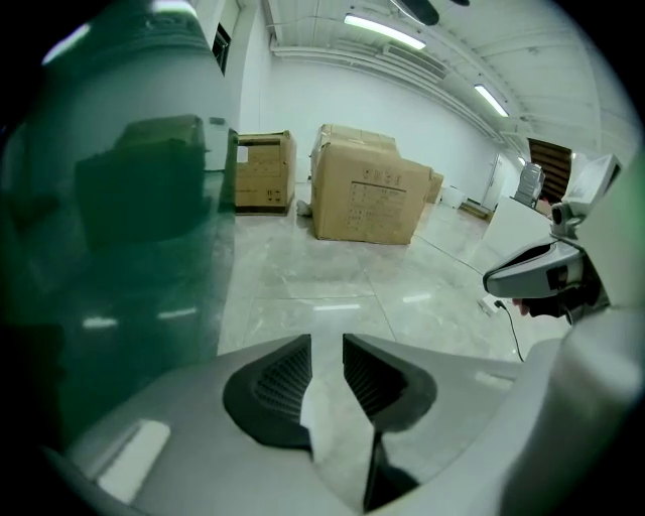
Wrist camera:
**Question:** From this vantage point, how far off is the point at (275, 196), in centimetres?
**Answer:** 92.6 cm

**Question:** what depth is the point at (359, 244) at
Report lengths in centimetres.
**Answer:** 76.6 cm

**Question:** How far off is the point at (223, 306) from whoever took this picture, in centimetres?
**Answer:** 37.3 cm

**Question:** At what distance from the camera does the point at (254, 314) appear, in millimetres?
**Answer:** 381 mm

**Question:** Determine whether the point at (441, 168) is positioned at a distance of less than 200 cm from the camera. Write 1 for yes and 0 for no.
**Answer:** 0

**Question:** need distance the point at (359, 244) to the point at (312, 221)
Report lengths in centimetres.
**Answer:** 36.2 cm

